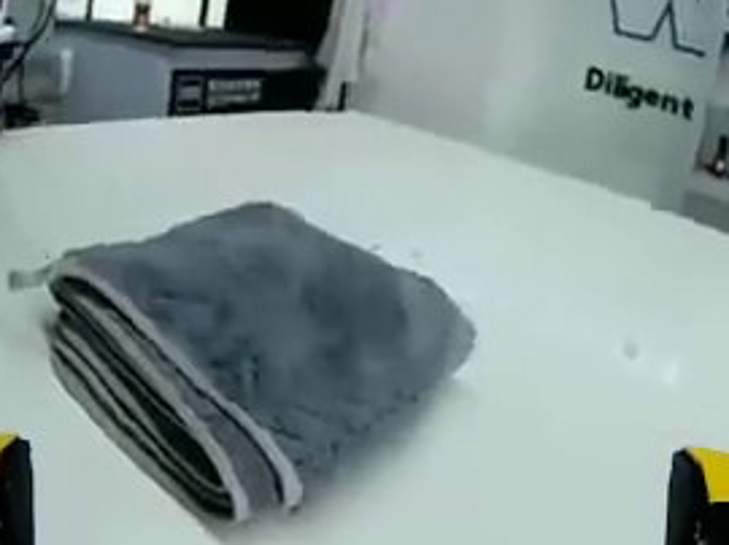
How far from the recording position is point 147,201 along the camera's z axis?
497 mm

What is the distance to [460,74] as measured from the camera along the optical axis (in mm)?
2490

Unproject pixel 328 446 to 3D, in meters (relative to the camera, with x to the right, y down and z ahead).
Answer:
(-0.013, 0.068, 0.215)

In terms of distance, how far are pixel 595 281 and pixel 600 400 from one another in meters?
0.213

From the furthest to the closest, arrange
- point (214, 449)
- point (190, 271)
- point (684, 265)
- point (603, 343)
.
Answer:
point (684, 265) > point (603, 343) > point (190, 271) > point (214, 449)

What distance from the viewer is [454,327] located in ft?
0.990

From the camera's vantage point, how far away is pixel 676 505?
9.6cm

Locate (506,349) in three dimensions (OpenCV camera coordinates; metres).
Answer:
(0.096, 0.054, 0.381)

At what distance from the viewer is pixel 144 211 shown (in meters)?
0.471

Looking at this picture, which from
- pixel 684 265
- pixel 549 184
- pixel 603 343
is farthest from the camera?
pixel 549 184

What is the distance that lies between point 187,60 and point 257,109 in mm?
462

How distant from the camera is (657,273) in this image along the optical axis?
582 millimetres

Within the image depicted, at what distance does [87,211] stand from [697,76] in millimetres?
2477

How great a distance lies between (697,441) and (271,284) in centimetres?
27.8

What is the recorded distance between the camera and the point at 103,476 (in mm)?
211

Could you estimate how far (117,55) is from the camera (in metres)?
2.243

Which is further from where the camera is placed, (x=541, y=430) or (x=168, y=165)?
(x=168, y=165)

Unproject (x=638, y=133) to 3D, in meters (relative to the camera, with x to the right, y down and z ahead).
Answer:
(1.236, -0.584, 2.301)

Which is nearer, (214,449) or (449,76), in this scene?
(214,449)

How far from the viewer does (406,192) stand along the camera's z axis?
2.241 ft

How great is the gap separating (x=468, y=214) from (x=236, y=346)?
17.85 inches

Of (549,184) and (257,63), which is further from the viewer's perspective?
(257,63)

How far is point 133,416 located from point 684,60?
2.582m
